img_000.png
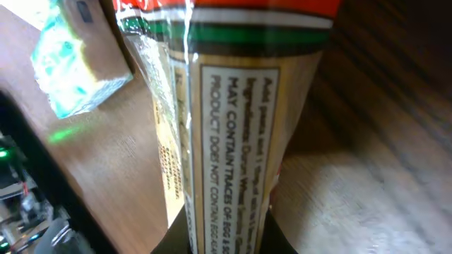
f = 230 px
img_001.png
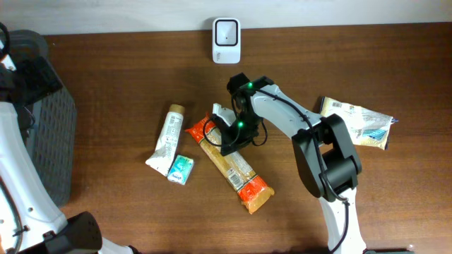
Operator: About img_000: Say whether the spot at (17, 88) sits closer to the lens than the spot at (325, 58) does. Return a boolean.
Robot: False
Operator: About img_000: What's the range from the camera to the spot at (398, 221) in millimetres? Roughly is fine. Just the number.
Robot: 84
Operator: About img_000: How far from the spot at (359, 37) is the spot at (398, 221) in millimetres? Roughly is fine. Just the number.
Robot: 68
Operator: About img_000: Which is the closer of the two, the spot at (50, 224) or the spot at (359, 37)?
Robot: spot at (359, 37)
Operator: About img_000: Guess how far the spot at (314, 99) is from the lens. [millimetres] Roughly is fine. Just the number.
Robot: 86
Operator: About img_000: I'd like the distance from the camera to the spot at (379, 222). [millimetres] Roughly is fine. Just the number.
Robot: 88
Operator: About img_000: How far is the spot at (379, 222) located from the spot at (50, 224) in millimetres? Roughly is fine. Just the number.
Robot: 405
